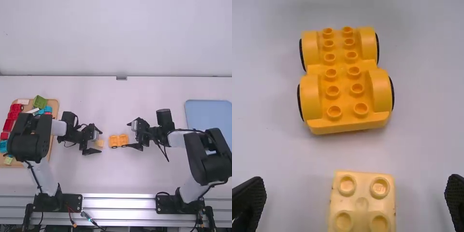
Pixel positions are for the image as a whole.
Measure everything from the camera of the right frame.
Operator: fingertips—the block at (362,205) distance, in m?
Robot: 0.010
